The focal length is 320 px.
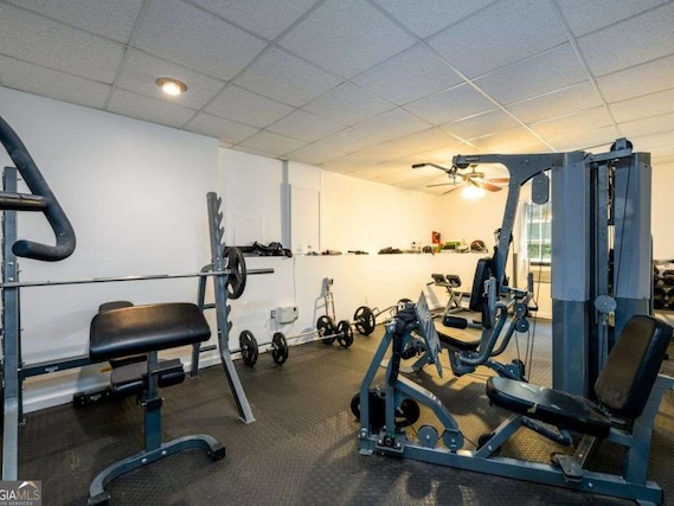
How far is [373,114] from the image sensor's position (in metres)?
3.00

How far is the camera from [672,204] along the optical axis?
15.0 ft

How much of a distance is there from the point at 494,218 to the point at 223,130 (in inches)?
213

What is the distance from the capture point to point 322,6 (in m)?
1.71

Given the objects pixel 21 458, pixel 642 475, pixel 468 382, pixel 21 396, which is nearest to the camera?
pixel 642 475

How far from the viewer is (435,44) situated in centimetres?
199

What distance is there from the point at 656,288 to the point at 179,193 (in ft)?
20.0

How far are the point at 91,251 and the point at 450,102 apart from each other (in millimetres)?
3389

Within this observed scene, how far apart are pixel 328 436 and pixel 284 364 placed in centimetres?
153

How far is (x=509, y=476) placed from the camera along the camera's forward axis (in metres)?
1.80

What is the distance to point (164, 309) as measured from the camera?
2.02 m

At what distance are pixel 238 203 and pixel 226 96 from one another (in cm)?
158

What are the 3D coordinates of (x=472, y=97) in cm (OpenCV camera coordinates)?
(113, -129, 265)

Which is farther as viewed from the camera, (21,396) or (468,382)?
(468,382)

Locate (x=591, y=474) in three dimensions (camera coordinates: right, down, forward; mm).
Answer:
(1351, 1173, 1676)

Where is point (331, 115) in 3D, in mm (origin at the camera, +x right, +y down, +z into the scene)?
(-52, -1294, 3037)

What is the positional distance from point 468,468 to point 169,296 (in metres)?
2.96

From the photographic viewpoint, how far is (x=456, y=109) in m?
2.87

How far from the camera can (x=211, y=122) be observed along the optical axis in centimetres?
319

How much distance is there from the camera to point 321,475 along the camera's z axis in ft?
6.11

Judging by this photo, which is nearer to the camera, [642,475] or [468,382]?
[642,475]

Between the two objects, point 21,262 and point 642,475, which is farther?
point 21,262

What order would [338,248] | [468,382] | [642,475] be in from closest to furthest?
[642,475] < [468,382] < [338,248]
